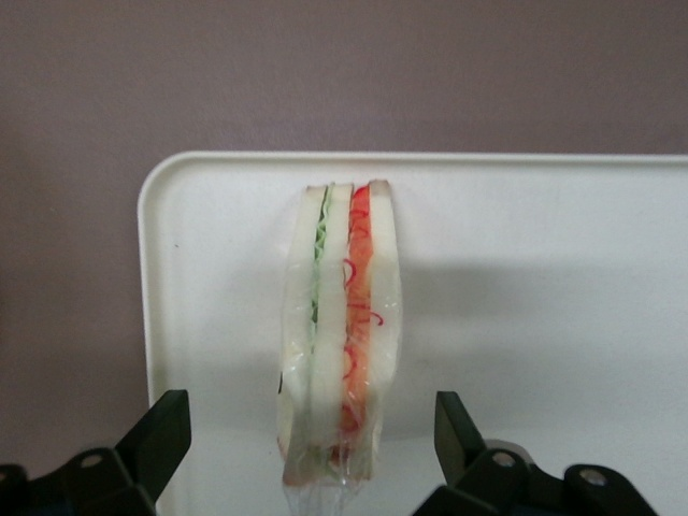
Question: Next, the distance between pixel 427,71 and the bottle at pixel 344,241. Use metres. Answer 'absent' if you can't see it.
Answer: absent

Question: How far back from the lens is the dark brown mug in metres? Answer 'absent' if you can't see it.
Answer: absent

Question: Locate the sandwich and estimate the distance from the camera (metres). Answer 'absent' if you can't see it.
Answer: 339,334, 0.168 metres

